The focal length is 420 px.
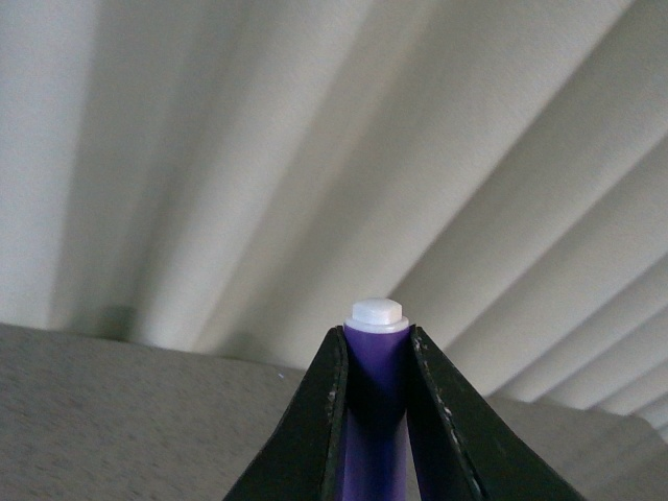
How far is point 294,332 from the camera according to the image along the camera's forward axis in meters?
0.482

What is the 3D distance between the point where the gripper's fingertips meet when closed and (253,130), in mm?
250

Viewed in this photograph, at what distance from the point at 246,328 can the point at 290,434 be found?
425mm

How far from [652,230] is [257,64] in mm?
456

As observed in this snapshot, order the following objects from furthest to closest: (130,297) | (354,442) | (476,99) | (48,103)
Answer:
(130,297), (476,99), (48,103), (354,442)

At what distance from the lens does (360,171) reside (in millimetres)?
379

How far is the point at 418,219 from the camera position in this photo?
39.5 centimetres

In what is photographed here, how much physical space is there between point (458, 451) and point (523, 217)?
1.340 ft

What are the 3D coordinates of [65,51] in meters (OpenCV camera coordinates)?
(-0.163, -0.124, 0.250)

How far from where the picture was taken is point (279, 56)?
0.283m

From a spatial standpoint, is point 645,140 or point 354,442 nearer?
point 354,442

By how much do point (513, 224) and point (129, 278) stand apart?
39.6cm

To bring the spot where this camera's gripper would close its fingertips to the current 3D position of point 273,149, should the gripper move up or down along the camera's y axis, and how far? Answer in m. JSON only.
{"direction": "up", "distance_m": 0.102}

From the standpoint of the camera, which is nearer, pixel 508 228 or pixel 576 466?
pixel 508 228

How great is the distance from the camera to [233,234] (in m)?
0.356

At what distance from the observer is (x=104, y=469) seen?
331 mm

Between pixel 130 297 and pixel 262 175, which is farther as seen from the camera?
pixel 130 297

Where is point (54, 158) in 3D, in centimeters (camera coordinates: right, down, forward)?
(-19.4, -6.8, 28.7)

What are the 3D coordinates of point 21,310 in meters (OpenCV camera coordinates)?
(-0.283, 0.049, 0.373)

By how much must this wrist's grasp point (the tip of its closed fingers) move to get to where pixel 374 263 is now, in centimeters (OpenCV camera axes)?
(3.2, -1.4, 32.3)

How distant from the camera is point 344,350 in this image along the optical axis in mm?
87

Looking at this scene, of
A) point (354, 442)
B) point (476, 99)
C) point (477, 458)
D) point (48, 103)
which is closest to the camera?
point (477, 458)

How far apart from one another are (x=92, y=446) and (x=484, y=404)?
37.1 cm

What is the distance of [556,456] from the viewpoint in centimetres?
63.5

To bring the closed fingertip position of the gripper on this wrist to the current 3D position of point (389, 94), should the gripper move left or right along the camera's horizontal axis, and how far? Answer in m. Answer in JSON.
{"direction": "right", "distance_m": 0.036}

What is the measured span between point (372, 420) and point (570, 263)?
474 millimetres

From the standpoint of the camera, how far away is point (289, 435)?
2.54 inches
